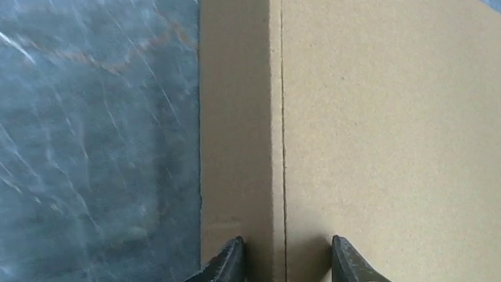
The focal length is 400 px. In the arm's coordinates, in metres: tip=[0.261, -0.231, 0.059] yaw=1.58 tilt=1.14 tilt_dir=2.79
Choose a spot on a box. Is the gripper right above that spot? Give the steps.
Box: at (379, 112)
Spot straight below the gripper: (288, 248)
Offset right in the image ≈ 0.040 m
Offset up in the image ≈ 0.058 m
Image right, in the arm's axes = (cos(yaw), sin(yaw)) = (cos(1.58), sin(1.58)) = (-0.009, 1.000)
Image up, in the arm's axes = (-sin(yaw), cos(yaw)) = (-1.000, -0.009)
Move = offset right × image right + offset up × image up = 0.040 × (-0.009, 1.000) + 0.058 × (-1.000, -0.009) = (-0.058, 0.039) m
Goal = tip + move = (0.261, -0.231) + (-0.058, 0.039) = (0.203, -0.192) m
Length of the move = √((-0.058)² + 0.039²) = 0.070 m
Lined up (within 0.02 m)? 0.070 ≥ 0.02, so no
